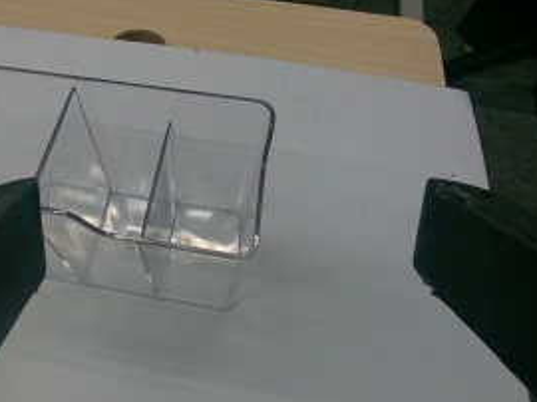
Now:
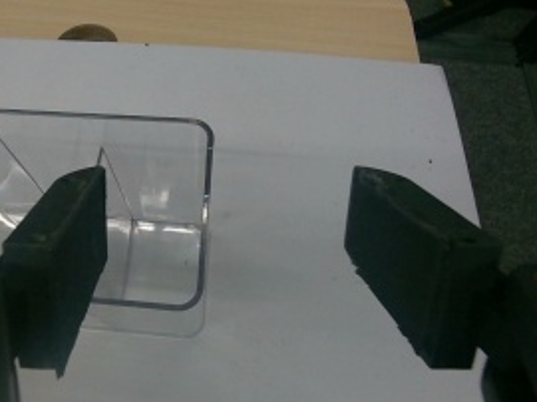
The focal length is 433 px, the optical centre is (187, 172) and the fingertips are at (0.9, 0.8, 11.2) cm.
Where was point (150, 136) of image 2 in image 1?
[217, 115]
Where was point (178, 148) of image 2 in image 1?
[239, 129]
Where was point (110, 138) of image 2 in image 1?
[178, 116]
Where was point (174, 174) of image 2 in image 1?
[228, 157]
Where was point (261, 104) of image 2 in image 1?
[300, 112]
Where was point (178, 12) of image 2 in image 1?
[223, 26]
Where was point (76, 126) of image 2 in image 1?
[151, 100]
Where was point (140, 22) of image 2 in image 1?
[187, 32]
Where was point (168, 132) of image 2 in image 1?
[235, 112]
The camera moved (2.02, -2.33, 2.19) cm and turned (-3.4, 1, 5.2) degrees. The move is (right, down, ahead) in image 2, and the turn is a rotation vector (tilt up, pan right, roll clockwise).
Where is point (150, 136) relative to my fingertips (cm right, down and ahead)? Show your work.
In image 1: (217, 115)
Lens distortion: small
Without the rotation = (217, 115) rotated by (3.4, -1, -5.2) degrees = (203, 87)
Parallax in x = 203 - 150 = 53 px
Pixels from centre = 203 - 187 = 16 px
Depth = (focal length * move right - pixels from centre * move ahead) / parallax = (433 * 2.02 - 16 * 2.19) / 53 = (874.66 - 35.04) / 53 = 839.62 / 53 = 15.8 cm
Right of the camera = (x - centre x) * depth / focal length = (150 - 187) * 15.8 / 433 = -1.4 cm
Down from the camera = (y - centre y) * depth / focal length = (136 - 172) * 15.8 / 433 = -1.3 cm
From the fingertips = (right, down, depth) - fingertips = (-1.4, -1.3, 15.8) - (0.9, 0.8, 11.2) = (-2.3, -2.1, 4.6) cm
Is that point where the fingertips would close? no
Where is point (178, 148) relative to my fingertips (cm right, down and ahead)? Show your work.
In image 1: (239, 129)
Lens distortion: small
Without the rotation = (239, 129) rotated by (3.4, -1, -5.2) degrees = (226, 99)
Parallax in y = 99 - 148 = -49 px
Pixels from centre = 99 - 172 = -73 px
Depth = (focal length * move down - pixels from centre * move ahead) / parallax = (433 * (-2.33) - (-73) * 2.19) / (-49) = (-1008.89 - (-159.87)) / (-49) = -849.02 / (-49) = 17.3 cm
Right of the camera = (x - centre x) * depth / focal length = (178 - 187) * 17.3 / 433 = -0.4 cm
Down from the camera = (y - centre y) * depth / focal length = (148 - 172) * 17.3 / 433 = -1.0 cm
From the fingertips = (right, down, depth) - fingertips = (-0.4, -1.0, 17.3) - (0.9, 0.8, 11.2) = (-1.3, -1.8, 6.1) cm
Is that point where the fingertips would close? no
